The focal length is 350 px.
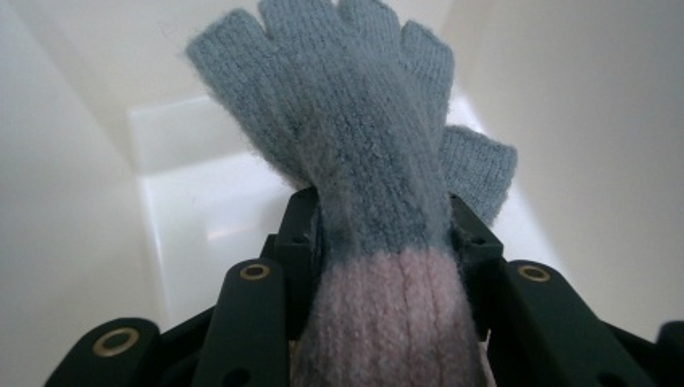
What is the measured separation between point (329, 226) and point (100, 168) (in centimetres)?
16.6

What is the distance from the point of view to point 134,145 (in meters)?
0.20

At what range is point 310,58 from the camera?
9.8 centimetres

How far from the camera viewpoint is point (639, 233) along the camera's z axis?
20.3 centimetres

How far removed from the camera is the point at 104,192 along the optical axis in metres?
0.18

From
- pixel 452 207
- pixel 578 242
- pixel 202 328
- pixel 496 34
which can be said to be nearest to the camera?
pixel 202 328

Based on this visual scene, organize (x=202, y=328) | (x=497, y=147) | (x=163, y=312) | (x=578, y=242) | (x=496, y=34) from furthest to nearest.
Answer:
(x=496, y=34), (x=578, y=242), (x=163, y=312), (x=497, y=147), (x=202, y=328)

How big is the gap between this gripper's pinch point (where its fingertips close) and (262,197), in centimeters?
10.1

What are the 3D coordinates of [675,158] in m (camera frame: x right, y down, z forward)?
(0.214, -0.022, 0.223)

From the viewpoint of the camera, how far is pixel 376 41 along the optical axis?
116mm

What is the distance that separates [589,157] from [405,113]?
0.19 metres

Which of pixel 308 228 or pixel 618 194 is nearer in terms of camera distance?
pixel 308 228

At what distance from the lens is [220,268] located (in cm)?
18.3

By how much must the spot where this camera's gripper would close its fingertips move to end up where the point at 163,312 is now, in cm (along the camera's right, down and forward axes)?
(-9.8, 5.1, 6.0)

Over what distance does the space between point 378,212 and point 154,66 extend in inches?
7.41

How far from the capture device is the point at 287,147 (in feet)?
0.30

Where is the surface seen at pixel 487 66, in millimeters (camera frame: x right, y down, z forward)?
(101, -88, 243)

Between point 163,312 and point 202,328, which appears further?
point 163,312

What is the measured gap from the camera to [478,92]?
0.768ft

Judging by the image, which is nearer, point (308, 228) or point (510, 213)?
point (308, 228)

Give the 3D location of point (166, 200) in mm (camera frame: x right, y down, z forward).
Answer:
(-97, 4, 194)

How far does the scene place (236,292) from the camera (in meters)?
0.06

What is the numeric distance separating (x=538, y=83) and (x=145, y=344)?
10.55 inches

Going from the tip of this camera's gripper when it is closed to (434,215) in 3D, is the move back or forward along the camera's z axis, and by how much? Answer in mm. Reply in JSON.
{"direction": "back", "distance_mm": 32}

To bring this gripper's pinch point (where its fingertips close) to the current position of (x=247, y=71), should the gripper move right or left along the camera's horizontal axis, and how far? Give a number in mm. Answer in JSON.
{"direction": "left", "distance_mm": 35}

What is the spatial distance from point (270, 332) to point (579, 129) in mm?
249

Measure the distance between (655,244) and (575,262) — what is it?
2.07 inches
